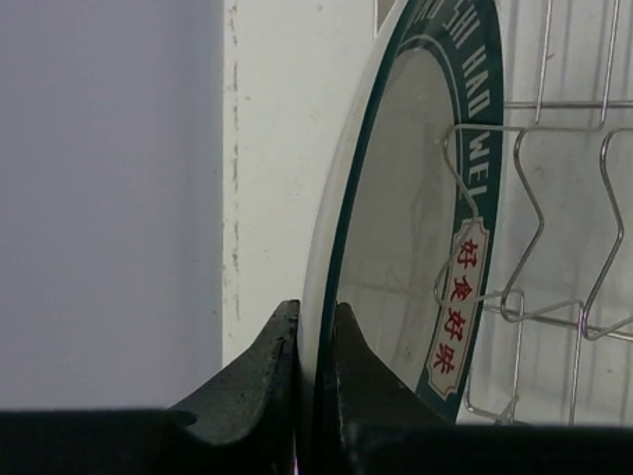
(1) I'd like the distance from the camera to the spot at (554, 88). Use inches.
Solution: The depth is 10.9 inches.
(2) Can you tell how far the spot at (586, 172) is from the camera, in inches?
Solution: 10.7 inches or so.
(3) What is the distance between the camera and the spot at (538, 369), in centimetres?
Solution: It's about 30.1 centimetres away.
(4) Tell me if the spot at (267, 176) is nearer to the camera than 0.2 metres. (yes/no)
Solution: no
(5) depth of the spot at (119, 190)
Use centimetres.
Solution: It's about 42.2 centimetres away.
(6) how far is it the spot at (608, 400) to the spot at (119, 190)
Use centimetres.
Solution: The distance is about 35.9 centimetres.
